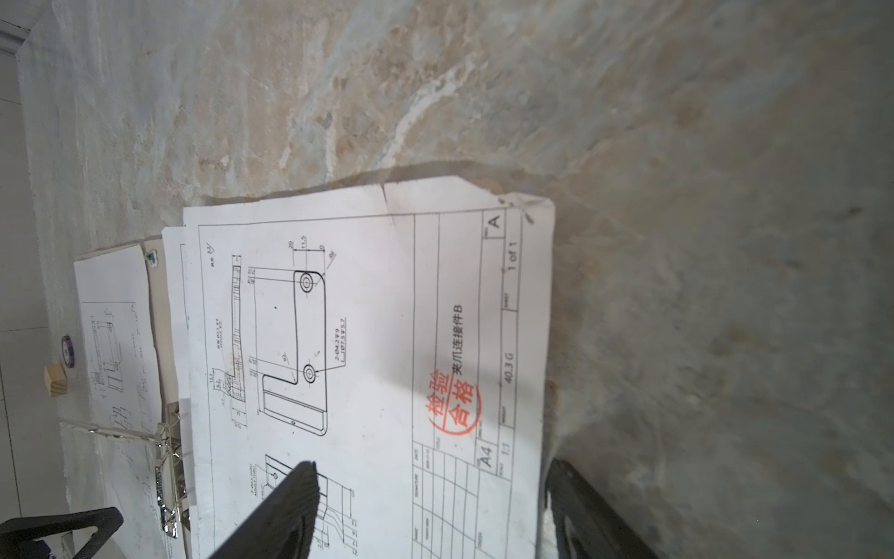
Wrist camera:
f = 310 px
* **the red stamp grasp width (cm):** 2.1
